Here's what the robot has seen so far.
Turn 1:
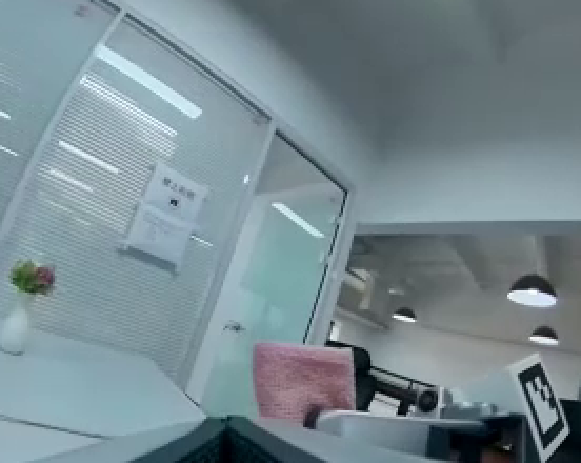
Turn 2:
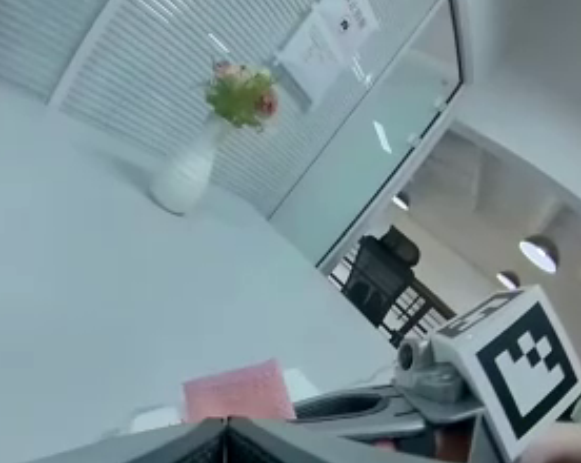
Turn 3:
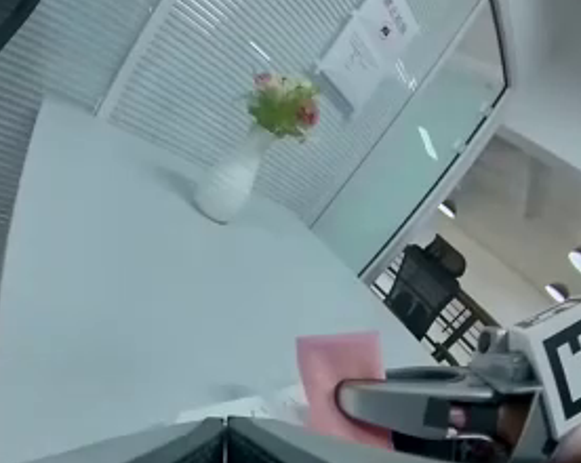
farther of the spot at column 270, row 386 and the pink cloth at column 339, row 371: the spot at column 270, row 386
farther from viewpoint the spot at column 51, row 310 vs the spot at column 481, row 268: the spot at column 481, row 268
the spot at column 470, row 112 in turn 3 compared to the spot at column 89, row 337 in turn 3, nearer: the spot at column 89, row 337 in turn 3
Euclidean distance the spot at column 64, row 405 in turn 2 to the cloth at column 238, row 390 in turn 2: 0.11m
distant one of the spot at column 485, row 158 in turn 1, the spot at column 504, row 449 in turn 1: the spot at column 485, row 158 in turn 1
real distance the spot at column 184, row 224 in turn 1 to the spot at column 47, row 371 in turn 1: 1.11m
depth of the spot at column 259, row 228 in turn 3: 0.82m
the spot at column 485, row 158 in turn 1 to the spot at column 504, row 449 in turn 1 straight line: 2.62m
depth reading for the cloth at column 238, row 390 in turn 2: 0.18m
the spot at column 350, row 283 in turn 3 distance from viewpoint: 0.96m
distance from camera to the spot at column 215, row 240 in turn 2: 0.64m
